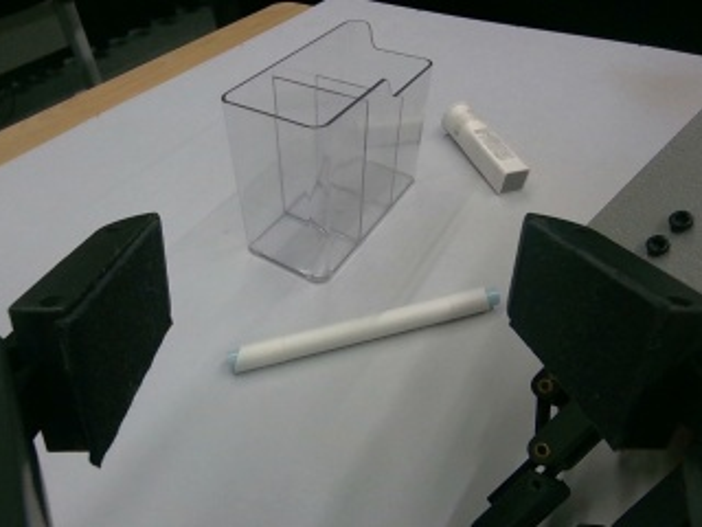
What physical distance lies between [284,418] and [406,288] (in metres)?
0.10

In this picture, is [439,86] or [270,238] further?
[439,86]

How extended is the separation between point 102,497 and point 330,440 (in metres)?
0.10

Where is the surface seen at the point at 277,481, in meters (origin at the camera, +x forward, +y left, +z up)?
(0.202, 0.032, -0.094)

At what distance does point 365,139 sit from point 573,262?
7.00 inches

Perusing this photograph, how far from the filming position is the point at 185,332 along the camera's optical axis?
0.835 ft

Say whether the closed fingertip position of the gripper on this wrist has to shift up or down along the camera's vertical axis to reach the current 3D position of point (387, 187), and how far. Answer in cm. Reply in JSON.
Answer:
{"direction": "up", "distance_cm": 4.4}

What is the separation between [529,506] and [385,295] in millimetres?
135

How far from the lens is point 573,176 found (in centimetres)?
36.2

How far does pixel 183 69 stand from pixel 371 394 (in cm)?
46.6

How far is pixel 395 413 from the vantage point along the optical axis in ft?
0.74

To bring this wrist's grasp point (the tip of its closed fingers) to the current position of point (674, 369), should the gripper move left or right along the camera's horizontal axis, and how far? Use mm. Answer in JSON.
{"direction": "right", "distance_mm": 53}

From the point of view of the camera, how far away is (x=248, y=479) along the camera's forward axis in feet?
0.66

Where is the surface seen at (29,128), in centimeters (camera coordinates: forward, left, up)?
(43.8, 31.5, 13.3)

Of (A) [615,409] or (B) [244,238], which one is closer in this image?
(A) [615,409]

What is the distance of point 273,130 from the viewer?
0.726ft

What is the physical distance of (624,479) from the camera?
8.26 inches

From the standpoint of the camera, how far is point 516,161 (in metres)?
0.34

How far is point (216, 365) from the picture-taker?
241mm

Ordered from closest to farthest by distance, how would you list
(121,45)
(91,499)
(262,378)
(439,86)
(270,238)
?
(91,499)
(262,378)
(270,238)
(439,86)
(121,45)

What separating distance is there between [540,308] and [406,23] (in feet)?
1.86

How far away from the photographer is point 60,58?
1981 mm

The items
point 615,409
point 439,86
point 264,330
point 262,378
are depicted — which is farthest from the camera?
point 439,86

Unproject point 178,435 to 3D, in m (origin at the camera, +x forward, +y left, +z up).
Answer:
(0.214, 0.080, -0.080)

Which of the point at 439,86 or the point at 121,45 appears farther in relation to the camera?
the point at 121,45

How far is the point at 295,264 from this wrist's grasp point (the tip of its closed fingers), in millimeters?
180

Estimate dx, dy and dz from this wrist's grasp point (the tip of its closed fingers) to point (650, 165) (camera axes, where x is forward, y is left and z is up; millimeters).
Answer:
(16, -79, 20)
